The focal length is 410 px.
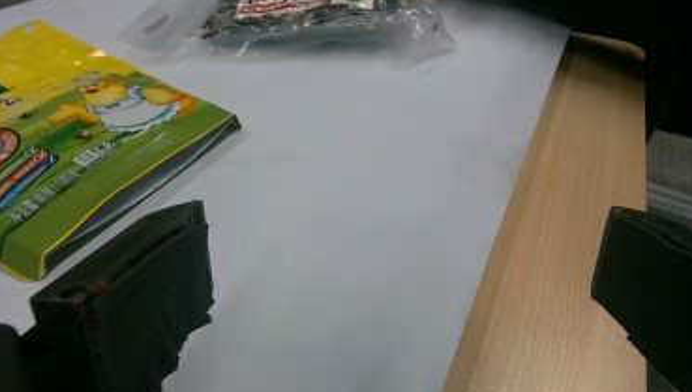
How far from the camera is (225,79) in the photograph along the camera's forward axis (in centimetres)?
30.5

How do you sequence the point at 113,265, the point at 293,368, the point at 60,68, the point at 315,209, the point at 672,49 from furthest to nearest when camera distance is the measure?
the point at 672,49 → the point at 60,68 → the point at 315,209 → the point at 293,368 → the point at 113,265

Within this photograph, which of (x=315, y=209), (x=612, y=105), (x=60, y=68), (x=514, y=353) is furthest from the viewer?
(x=612, y=105)

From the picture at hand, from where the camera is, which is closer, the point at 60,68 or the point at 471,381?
the point at 471,381

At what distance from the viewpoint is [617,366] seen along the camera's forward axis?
0.164 metres

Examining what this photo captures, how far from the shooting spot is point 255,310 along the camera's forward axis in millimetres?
165

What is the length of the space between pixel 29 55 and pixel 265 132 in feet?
0.612

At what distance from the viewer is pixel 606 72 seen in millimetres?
358

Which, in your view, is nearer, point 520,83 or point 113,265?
point 113,265

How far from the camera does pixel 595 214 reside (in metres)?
0.230

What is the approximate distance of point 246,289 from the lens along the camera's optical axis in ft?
0.565

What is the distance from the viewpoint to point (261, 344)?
0.155 m

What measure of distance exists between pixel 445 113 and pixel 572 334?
15.6 centimetres

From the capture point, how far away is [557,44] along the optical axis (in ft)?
1.165

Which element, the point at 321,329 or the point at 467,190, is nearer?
the point at 321,329

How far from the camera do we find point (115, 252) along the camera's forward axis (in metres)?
0.068

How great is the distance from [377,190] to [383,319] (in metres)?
0.076

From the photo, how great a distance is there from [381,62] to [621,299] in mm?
278

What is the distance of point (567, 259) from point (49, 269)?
0.801 feet

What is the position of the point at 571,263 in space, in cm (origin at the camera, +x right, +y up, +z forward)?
(11.6, -3.5, 20.4)

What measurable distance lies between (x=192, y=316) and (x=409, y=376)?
0.307 feet

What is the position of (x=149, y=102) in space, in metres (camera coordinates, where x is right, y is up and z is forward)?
(-0.114, 0.054, 0.242)

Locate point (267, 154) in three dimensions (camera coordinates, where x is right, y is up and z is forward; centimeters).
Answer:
(-4.5, 2.4, 23.9)
